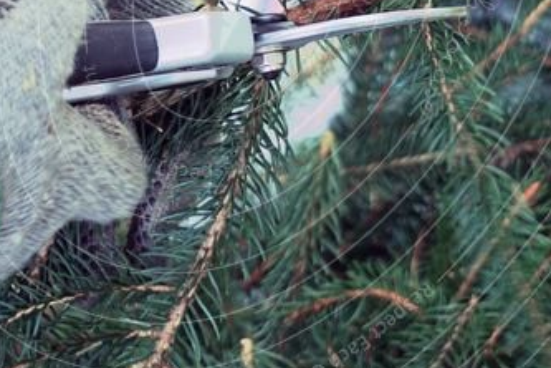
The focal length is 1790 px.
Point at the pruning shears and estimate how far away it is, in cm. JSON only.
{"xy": [207, 47], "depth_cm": 67.7}
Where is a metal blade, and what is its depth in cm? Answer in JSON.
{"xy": [348, 27], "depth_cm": 68.5}
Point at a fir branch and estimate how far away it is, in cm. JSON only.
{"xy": [197, 264], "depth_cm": 72.1}
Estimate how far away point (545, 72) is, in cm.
78.7
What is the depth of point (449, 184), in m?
0.766
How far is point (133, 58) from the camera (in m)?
0.680
